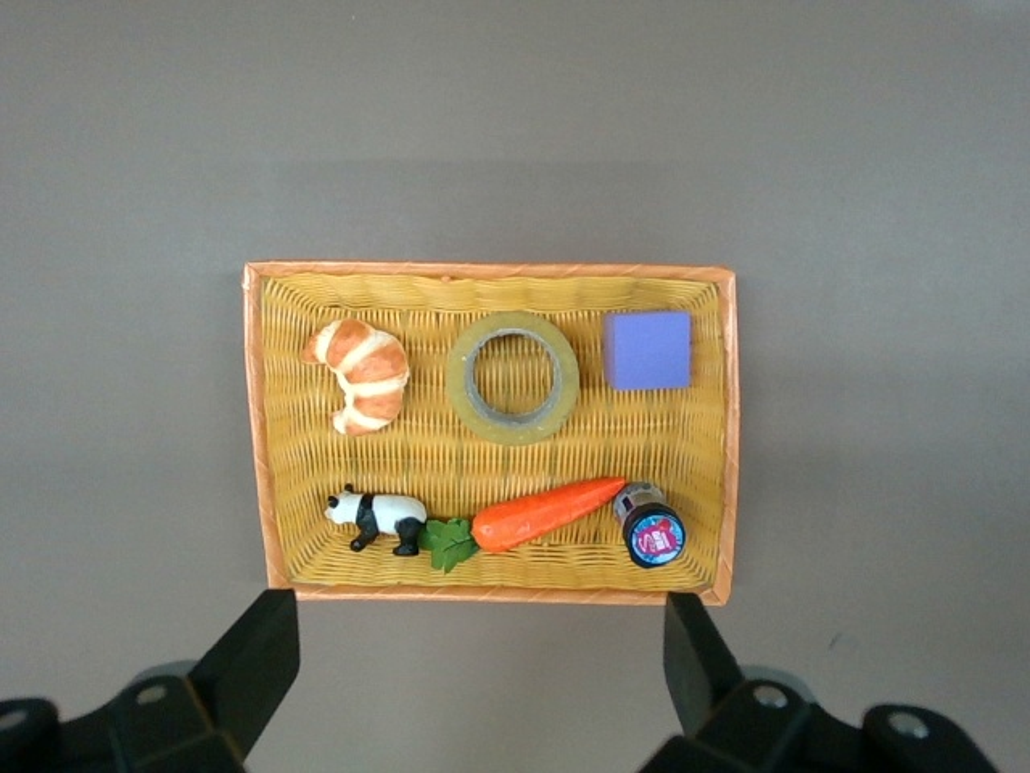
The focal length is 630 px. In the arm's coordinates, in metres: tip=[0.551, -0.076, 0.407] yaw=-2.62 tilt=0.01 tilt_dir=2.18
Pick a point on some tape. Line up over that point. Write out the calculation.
Tape: pixel (502, 427)
Where the gripper would land: (508, 426)
Gap right in the picture ≈ -0.005 m
Gap up in the picture ≈ -0.001 m
Picture right, in the arm's axes = (cos(yaw), sin(yaw)) = (cos(-2.62), sin(-2.62)) = (-0.867, -0.498)
Picture up, in the arm's axes = (-sin(yaw), cos(yaw)) = (0.498, -0.867)
Move = gap right × picture right + gap up × picture up = -0.005 × (-0.867, -0.498) + (-0.001) × (0.498, -0.867) = (0.004, 0.003) m
Target = tip + move = (0.551, -0.076) + (0.004, 0.003) = (0.555, -0.073) m
Distance to move = √(0.004² + 0.003²) = 0.005 m
Lined up before the move (within 0.02 m)? 0.005 < 0.02, so yes
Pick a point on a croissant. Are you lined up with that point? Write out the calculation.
Croissant: pixel (362, 355)
Where the gripper would land: (508, 426)
Gap right in the picture ≈ -0.119 m
Gap up in the picture ≈ 0.062 m
Picture right, in the arm's axes = (cos(yaw), sin(yaw)) = (cos(-2.62), sin(-2.62)) = (-0.867, -0.498)
Picture up, in the arm's axes = (-sin(yaw), cos(yaw)) = (0.498, -0.867)
Move = gap right × picture right + gap up × picture up = -0.119 × (-0.867, -0.498) + 0.062 × (0.498, -0.867) = (0.134, 0.006) m
Target = tip + move = (0.551, -0.076) + (0.134, 0.006) = (0.685, -0.070) m
Distance to move = √(0.134² + 0.006²) = 0.134 m
Lined up (within 0.02 m)? 0.134 ≥ 0.02, so no
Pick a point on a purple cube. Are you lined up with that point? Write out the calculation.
Purple cube: pixel (646, 342)
Where the gripper would land: (508, 426)
Gap right in the picture ≈ 0.112 m
Gap up in the picture ≈ 0.068 m
Picture right, in the arm's axes = (cos(yaw), sin(yaw)) = (cos(-2.62), sin(-2.62)) = (-0.867, -0.498)
Picture up, in the arm's axes = (-sin(yaw), cos(yaw)) = (0.498, -0.867)
Move = gap right × picture right + gap up × picture up = 0.112 × (-0.867, -0.498) + 0.068 × (0.498, -0.867) = (-0.063, -0.115) m
Target = tip + move = (0.551, -0.076) + (-0.063, -0.115) = (0.488, -0.191) m
Distance to move = √((-0.063)² + (-0.115)²) = 0.131 m
Lined up (within 0.02 m)? 0.131 ≥ 0.02, so no
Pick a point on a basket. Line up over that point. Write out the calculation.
Basket: pixel (670, 438)
Where the gripper would land: (508, 426)
Gap right in the picture ≈ 0.146 m
Gap up in the picture ≈ -0.021 m
Picture right, in the arm's axes = (cos(yaw), sin(yaw)) = (cos(-2.62), sin(-2.62)) = (-0.867, -0.498)
Picture up, in the arm's axes = (-sin(yaw), cos(yaw)) = (0.498, -0.867)
Move = gap right × picture right + gap up × picture up = 0.146 × (-0.867, -0.498) + (-0.021) × (0.498, -0.867) = (-0.137, -0.055) m
Target = tip + move = (0.551, -0.076) + (-0.137, -0.055) = (0.414, -0.131) m
Distance to move = √((-0.137)² + (-0.055)²) = 0.148 m
Lined up before the move (within 0.02 m)? 0.148 ≥ 0.02, so no
